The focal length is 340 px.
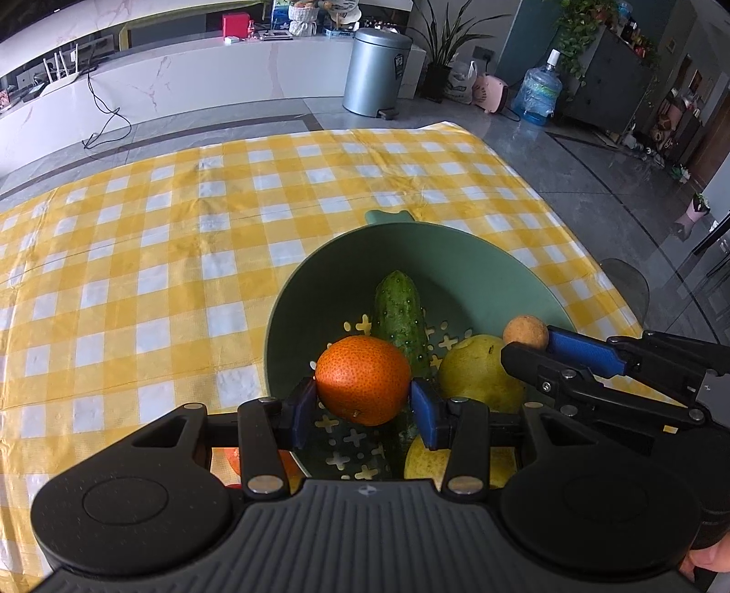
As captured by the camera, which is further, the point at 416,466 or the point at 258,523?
the point at 416,466

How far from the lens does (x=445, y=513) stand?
52 millimetres

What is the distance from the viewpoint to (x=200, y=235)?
0.933ft

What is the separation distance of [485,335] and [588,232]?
1.35 m

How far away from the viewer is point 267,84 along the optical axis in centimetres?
125.1

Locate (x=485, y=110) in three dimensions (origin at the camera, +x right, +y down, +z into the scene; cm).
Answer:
(72.6, -118.2, 173.8)

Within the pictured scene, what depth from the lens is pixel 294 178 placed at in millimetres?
355

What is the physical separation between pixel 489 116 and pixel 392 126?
81.9cm

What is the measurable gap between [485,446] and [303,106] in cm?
159.8

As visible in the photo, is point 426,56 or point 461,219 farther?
point 426,56

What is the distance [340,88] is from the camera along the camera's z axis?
1.40 m

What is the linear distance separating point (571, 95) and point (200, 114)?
7.843 feet

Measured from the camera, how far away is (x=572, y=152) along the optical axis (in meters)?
1.76

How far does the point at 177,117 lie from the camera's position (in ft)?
3.77

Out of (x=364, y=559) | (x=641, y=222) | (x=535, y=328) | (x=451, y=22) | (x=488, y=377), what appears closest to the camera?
(x=364, y=559)

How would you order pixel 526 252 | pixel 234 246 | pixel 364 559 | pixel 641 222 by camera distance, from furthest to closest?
1. pixel 641 222
2. pixel 526 252
3. pixel 234 246
4. pixel 364 559

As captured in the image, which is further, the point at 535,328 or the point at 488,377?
the point at 488,377

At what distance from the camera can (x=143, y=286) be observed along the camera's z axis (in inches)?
9.60

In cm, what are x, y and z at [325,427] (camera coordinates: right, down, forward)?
(-2.7, 7.9, 20.9)

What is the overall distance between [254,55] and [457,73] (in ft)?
3.65

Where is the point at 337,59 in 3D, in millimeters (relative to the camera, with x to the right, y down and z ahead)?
(-132, -1133, 1275)

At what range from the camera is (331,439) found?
204 mm

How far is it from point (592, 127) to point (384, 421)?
137.45 inches
